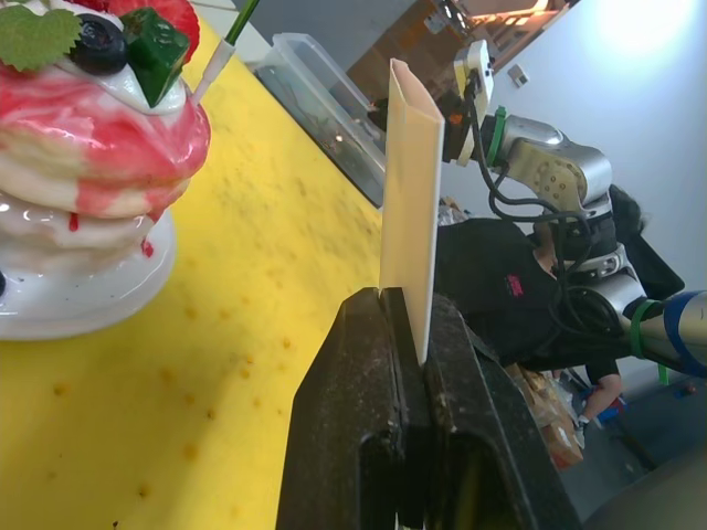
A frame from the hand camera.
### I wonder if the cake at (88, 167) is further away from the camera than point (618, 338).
No

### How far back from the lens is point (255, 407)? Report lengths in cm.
Approx. 18.1 cm

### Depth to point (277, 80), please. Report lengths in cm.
Approx. 44.8 cm

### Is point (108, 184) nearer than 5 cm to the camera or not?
No

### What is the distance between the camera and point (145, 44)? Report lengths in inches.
Approx. 4.6 in

